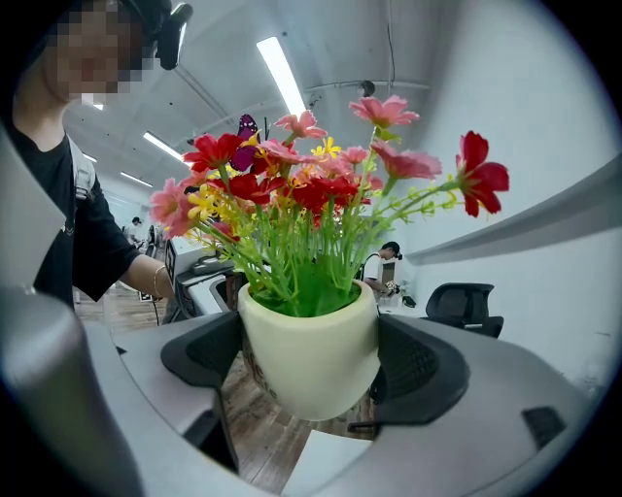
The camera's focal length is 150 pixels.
Which one's further back, the spot at (431, 286) or the spot at (338, 134)?
A: the spot at (431, 286)
B: the spot at (338, 134)
=> B
Which one's further back, the spot at (402, 233) or the spot at (383, 173)?
A: the spot at (402, 233)
B: the spot at (383, 173)
=> B
Work out how far the spot at (351, 140) is from the camera's viewpoint.
A: 2.20 m
B: 4.84 m
C: 1.00 m
D: 10.62 m
=> A
Let me check the distance from the spot at (359, 130) to the spot at (431, 286).
A: 2.45 m
B: 4.61 m
=> A
How far from the spot at (337, 123) is the spot at (402, 233)?
A: 0.62 m
B: 1.12 m
C: 2.03 m
=> C
I'd like to know the distance between the spot at (338, 134) and the spot at (383, 173).
A: 1.83 m
B: 1.09 m
C: 3.08 m
=> B
Find the depth of the spot at (359, 130).
A: 16.29 m
B: 8.03 m
C: 1.95 m
D: 3.96 m
=> C
